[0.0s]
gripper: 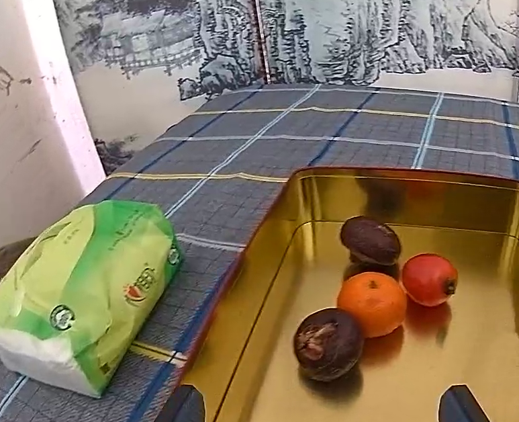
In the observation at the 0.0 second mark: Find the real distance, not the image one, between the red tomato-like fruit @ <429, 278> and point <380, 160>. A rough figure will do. My estimate is 22 centimetres.
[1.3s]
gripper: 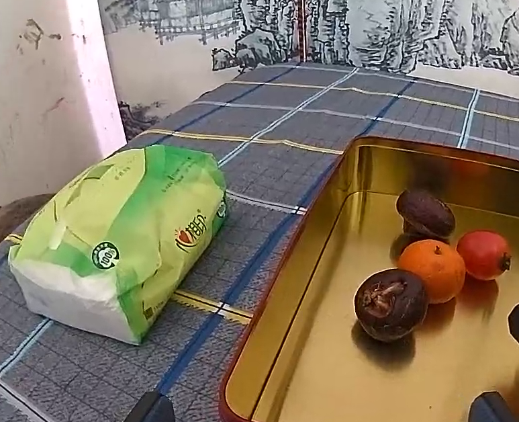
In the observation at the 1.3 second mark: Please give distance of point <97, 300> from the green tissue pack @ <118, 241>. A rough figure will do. ~4 centimetres
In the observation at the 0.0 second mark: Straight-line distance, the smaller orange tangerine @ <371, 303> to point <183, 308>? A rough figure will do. I get 13 centimetres.
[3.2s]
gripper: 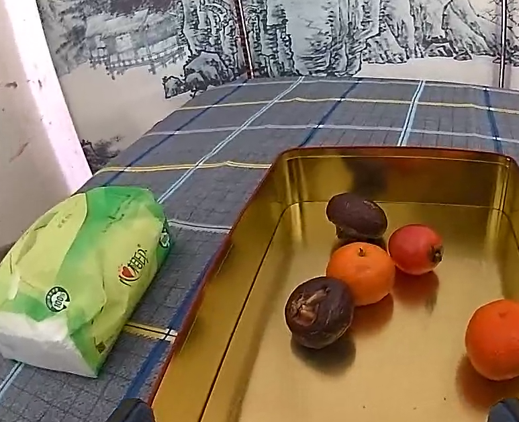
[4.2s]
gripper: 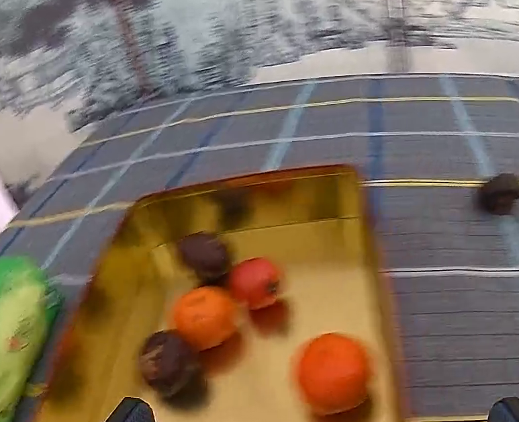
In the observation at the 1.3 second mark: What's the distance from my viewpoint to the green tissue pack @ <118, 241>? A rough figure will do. Estimated at 22 centimetres.
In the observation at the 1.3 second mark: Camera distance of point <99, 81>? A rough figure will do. It's about 98 centimetres away.
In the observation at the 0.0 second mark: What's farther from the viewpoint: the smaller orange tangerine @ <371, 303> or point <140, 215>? The farther one is point <140, 215>.
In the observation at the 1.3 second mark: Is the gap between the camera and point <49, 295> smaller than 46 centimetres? yes
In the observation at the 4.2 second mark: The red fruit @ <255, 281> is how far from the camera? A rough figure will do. The camera is 24 centimetres from the red fruit @ <255, 281>.
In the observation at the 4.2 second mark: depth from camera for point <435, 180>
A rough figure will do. 33 centimetres.
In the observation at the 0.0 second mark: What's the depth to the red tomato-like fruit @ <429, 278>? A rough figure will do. About 21 centimetres.
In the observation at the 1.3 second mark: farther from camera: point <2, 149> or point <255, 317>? Farther: point <2, 149>
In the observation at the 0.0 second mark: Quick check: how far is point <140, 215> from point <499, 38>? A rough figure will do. 68 centimetres or so.
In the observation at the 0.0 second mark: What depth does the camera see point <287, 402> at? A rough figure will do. About 19 centimetres.
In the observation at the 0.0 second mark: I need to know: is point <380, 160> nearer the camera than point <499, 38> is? yes
